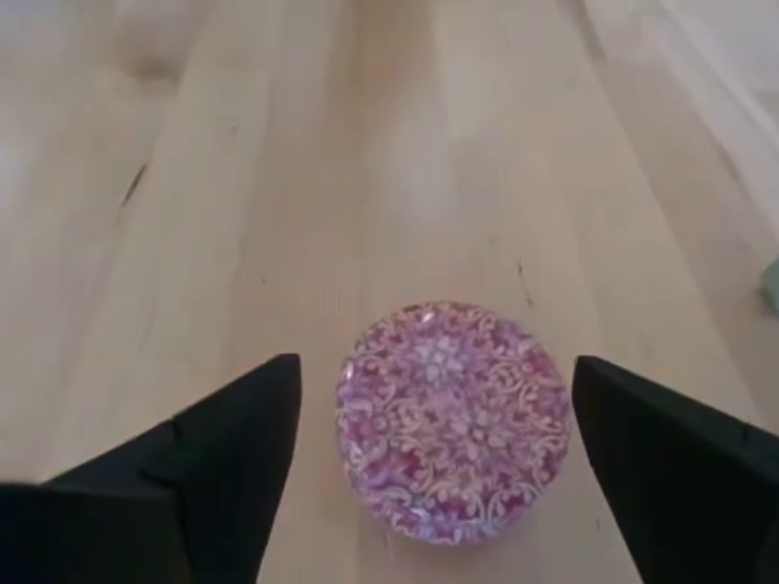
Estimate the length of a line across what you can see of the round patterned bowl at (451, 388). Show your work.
Real span ≈ 6.2 cm
Edges: (452, 304), (452, 544)
Span in pixels = 544 - 304 = 240 px
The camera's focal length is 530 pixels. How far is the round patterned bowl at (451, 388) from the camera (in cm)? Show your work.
Depth = focal length × real span / span in pixels = 530 × 6.2 / 240 = 13.7 cm
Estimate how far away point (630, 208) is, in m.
0.244
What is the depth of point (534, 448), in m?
0.131
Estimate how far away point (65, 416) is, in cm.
16.6
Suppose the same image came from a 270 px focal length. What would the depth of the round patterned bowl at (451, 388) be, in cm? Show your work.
Depth = focal length × real span / span in pixels = 270 × 6.2 / 240 = 7.0 cm
